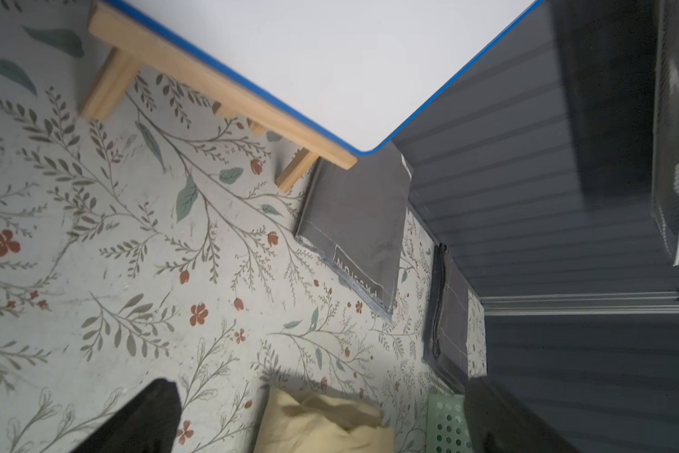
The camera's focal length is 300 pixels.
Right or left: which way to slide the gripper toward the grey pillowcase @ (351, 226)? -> Right.
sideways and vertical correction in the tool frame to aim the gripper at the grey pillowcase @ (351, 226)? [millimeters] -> It's 44 mm right and 102 mm down in the gripper's frame.
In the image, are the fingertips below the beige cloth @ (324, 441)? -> No.
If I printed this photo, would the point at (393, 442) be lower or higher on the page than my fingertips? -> In the photo, the point at (393, 442) appears lower than the fingertips.
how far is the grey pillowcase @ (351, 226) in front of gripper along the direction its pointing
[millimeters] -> 293 mm or so.
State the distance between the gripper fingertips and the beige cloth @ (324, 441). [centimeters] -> It's 23.9 cm.
